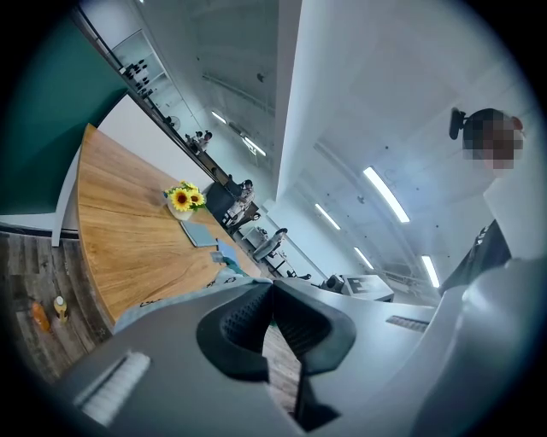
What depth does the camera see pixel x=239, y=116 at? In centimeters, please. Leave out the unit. 399.9
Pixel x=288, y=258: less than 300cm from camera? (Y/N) N
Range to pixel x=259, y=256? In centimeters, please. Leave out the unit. 460.0
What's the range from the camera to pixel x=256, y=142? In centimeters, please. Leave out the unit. 459.7
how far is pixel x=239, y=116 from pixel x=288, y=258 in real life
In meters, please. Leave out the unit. 5.769
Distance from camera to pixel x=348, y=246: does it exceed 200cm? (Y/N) Y
